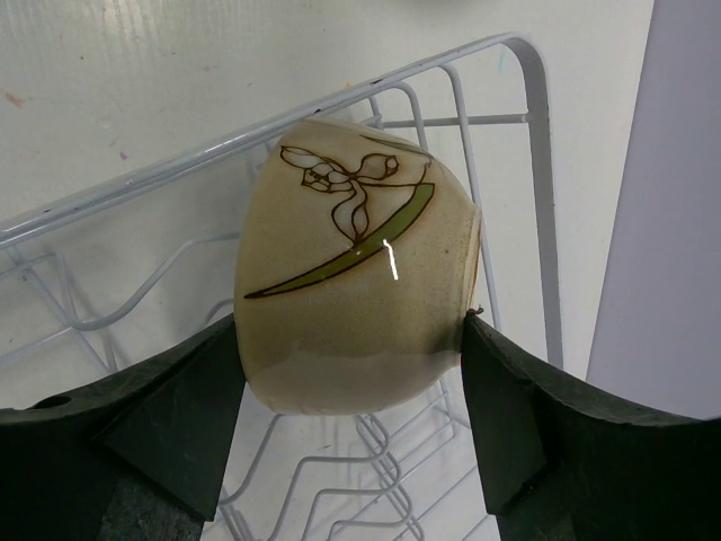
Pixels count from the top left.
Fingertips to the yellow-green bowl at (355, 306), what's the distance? approx. 0.9 inches
